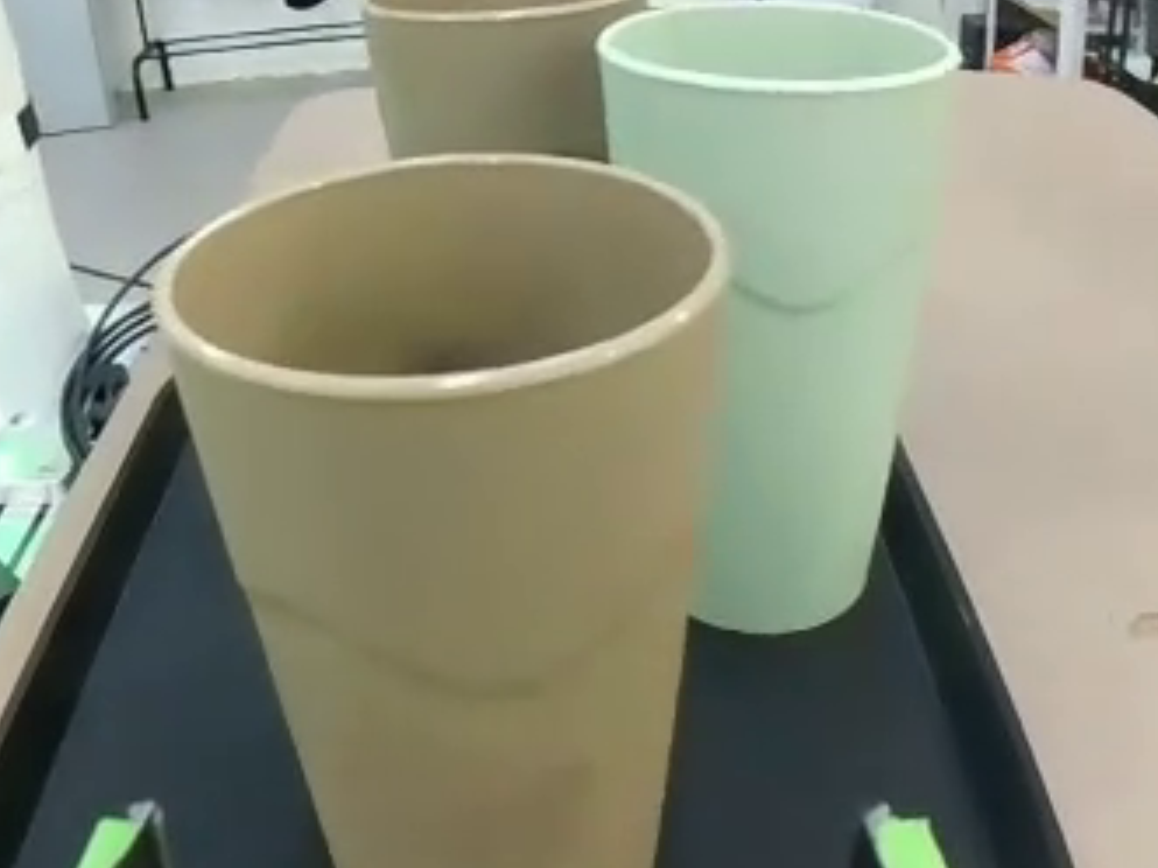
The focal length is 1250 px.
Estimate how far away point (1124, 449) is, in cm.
40.9
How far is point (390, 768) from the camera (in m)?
0.200
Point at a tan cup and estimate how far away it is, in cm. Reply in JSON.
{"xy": [484, 43], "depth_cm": 32.6}
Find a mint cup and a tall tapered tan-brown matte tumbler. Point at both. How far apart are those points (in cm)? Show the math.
Mint cup: pixel (795, 113), depth ≈ 24.8 cm
Tall tapered tan-brown matte tumbler: pixel (491, 638), depth ≈ 17.7 cm
Difference in the image plane ≈ 12.1 cm
Depth difference = 24.8 − 17.7 = 7.1 cm
Distance = √(difference in the image plane² + depth difference²) = √(12.1² + 7.1²) = 14.0 cm
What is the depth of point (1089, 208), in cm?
59.4
